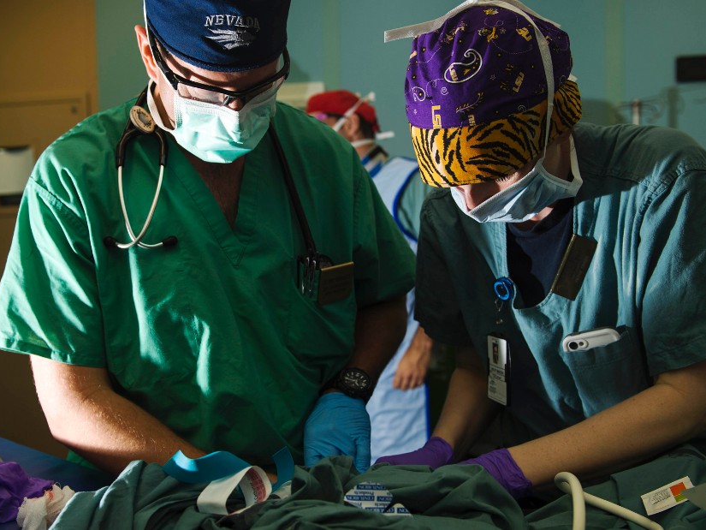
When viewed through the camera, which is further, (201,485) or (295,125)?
(295,125)

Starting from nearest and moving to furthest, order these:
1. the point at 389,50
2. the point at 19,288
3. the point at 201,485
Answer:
the point at 201,485, the point at 19,288, the point at 389,50

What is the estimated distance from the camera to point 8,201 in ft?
13.0

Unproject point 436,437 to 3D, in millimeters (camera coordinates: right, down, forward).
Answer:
(157, 326, 1354)

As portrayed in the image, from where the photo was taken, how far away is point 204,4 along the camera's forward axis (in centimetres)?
114

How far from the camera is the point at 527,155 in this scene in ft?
3.67

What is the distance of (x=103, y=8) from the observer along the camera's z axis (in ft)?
12.6

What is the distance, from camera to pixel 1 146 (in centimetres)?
398

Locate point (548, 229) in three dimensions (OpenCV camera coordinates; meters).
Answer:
(0.35, -0.07, 1.29)

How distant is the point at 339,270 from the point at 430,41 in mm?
463

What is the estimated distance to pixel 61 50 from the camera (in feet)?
12.7

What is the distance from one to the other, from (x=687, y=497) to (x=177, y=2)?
1050mm

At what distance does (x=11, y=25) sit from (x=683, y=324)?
3909 mm

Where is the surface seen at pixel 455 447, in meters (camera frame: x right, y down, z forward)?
(0.19, 0.34, 1.35)

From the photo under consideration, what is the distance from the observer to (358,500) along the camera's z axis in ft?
2.98

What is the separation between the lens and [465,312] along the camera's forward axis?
1381 mm

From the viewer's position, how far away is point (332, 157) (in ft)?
4.82

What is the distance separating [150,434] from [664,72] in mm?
2881

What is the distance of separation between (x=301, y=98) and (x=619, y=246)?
8.94 feet

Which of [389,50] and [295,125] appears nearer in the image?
[295,125]

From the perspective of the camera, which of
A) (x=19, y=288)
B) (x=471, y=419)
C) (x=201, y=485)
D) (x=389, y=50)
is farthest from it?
(x=389, y=50)

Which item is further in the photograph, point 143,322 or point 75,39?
point 75,39

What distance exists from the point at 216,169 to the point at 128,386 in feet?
1.43
